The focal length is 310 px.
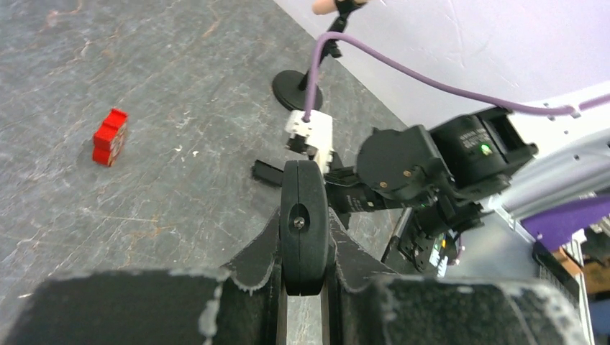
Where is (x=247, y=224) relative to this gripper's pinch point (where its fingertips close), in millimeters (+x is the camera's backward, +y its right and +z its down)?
(-311, -91, 58)

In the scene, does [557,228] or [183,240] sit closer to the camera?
[183,240]

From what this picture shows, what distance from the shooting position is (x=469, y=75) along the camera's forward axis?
0.723 metres

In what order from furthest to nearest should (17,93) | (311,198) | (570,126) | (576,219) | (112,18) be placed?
(576,219), (112,18), (17,93), (570,126), (311,198)

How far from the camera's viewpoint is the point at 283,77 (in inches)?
25.45

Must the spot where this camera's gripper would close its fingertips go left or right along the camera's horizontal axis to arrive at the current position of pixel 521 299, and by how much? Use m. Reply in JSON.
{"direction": "right", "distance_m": 0.025}

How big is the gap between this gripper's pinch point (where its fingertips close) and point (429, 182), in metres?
0.182

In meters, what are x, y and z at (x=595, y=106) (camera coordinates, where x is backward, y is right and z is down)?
(-0.301, 0.280, -0.065)

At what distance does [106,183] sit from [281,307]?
388 millimetres

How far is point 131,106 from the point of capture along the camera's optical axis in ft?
1.514

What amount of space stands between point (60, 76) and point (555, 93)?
914mm

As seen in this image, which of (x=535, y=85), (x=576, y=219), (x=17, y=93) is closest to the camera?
(x=17, y=93)

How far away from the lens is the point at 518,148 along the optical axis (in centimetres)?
29.3

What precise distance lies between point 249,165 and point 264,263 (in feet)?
1.451

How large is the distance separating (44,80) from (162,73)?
15.8 cm

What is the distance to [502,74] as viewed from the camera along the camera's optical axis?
2.265ft

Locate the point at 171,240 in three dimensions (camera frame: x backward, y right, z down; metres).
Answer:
(-0.397, -0.178, 0.087)

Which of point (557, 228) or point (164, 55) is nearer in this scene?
point (164, 55)

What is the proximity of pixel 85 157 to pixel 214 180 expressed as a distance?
165 millimetres

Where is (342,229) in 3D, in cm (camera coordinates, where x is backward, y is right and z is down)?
(-11.3, 1.2, 2.1)

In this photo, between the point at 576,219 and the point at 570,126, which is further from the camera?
the point at 576,219

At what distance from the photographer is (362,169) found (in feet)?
0.913

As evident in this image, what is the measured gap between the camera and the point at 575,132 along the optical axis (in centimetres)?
29.4

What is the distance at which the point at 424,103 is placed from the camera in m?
0.803

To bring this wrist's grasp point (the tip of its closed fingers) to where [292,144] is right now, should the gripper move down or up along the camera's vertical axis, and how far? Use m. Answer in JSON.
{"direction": "up", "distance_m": 0.049}

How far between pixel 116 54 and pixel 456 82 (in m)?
0.717

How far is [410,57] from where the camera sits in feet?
2.498
